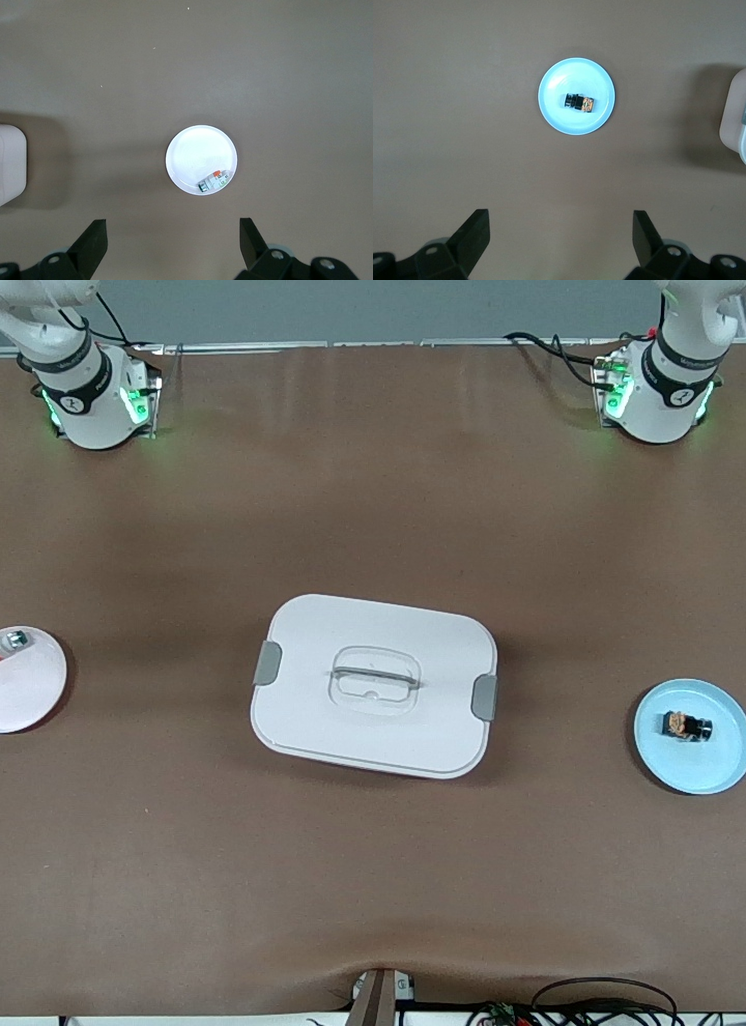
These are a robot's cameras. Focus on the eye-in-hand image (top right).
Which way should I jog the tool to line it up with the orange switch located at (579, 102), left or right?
right

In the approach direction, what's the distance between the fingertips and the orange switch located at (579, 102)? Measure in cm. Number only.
43.4

